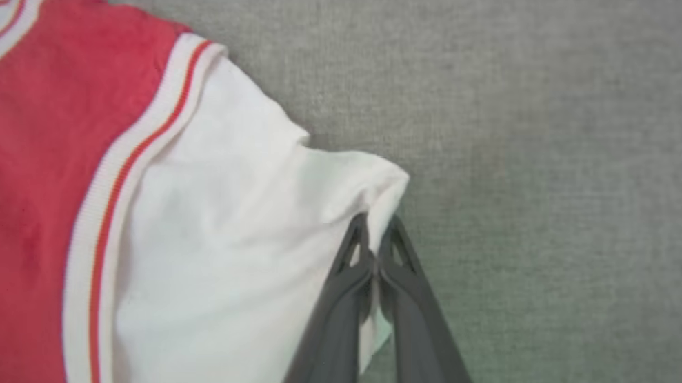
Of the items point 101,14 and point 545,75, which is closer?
point 545,75

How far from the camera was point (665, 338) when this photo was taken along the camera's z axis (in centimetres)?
9.6

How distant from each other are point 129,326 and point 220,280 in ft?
0.121

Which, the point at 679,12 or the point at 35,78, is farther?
the point at 35,78

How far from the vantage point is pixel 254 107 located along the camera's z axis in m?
0.121

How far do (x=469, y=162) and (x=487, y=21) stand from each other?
5.1cm

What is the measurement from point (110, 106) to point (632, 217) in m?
0.184

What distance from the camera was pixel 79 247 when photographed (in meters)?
0.116

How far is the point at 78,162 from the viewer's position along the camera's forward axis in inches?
4.85

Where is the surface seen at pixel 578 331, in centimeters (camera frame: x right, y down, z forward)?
(7.8, 4.6, 10.1)

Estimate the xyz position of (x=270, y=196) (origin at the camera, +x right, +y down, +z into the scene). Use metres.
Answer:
(-0.023, 0.002, 0.113)

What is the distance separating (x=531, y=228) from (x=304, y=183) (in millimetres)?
76

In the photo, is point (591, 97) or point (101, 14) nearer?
point (591, 97)

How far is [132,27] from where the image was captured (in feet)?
0.428

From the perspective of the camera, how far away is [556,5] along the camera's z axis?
4.41 inches

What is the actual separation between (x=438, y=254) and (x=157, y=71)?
0.118m

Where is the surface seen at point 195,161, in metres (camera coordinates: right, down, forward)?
(-0.050, -0.010, 0.120)

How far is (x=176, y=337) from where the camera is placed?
115mm

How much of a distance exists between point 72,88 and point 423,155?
131mm

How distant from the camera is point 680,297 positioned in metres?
0.096

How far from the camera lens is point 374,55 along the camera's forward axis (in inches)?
4.72
